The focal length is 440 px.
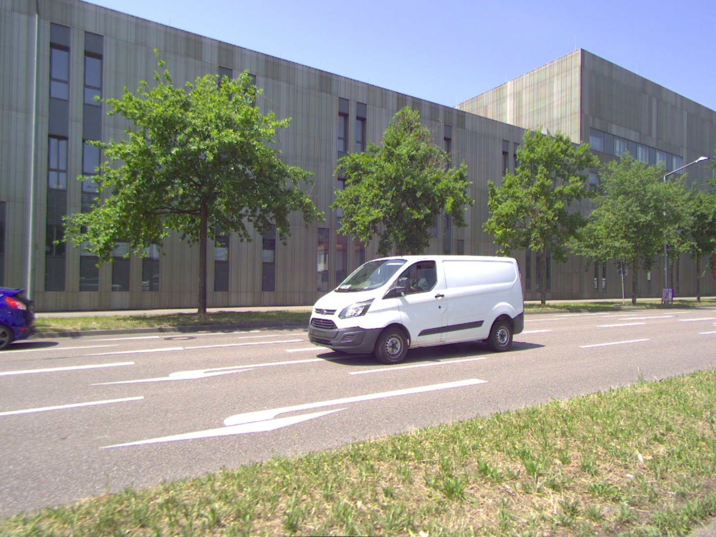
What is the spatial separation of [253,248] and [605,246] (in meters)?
23.4

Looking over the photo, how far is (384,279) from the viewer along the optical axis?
867 centimetres

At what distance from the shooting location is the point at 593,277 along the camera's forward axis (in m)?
42.2

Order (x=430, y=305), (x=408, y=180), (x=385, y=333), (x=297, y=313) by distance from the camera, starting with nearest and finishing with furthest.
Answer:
(x=385, y=333)
(x=430, y=305)
(x=297, y=313)
(x=408, y=180)

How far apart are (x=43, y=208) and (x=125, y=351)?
14261 millimetres

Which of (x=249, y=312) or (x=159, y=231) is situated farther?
(x=159, y=231)

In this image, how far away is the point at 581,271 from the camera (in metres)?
41.0

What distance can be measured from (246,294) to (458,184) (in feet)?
40.7

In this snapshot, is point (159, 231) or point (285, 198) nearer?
point (285, 198)

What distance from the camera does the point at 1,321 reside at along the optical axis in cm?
951

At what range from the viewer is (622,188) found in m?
31.8

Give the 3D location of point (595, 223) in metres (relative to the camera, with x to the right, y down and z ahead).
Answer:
(16.30, -2.96, 31.19)

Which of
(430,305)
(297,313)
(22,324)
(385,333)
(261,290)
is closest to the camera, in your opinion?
(385,333)

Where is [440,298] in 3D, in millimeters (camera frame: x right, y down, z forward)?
(1580, 557, 8587)

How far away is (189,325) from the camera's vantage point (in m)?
14.2

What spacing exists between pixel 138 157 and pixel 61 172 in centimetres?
1168

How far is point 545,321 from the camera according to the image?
634 inches

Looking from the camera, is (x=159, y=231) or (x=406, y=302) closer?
(x=406, y=302)

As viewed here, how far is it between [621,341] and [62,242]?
21.2 m

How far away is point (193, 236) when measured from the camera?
64.5 feet

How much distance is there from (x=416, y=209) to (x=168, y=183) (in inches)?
387

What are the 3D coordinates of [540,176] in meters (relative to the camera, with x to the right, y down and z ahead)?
(10.09, -4.89, 25.04)

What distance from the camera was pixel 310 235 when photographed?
1022 inches
